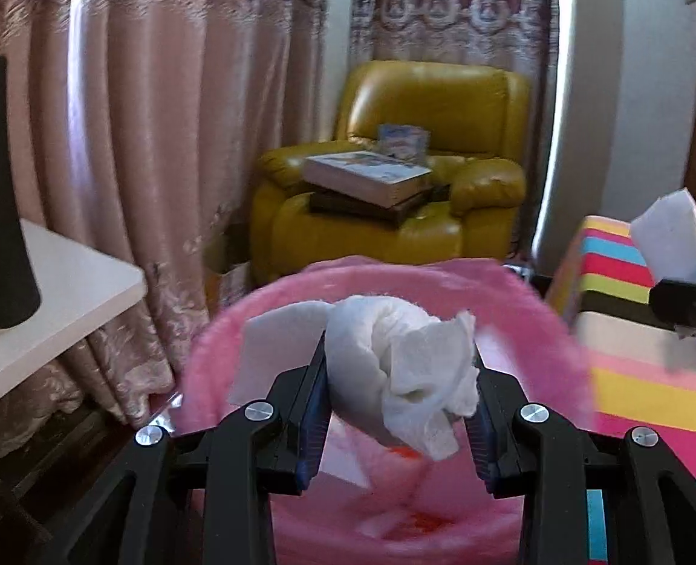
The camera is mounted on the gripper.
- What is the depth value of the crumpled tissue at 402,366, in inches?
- about 3.6 inches
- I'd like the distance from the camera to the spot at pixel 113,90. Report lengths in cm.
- about 64.9 centimetres
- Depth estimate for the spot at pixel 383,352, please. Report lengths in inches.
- about 3.8 inches
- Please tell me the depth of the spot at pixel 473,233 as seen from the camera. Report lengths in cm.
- about 98.7 centimetres
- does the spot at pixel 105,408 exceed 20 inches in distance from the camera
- yes
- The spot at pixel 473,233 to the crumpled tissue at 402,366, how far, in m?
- about 0.969 metres
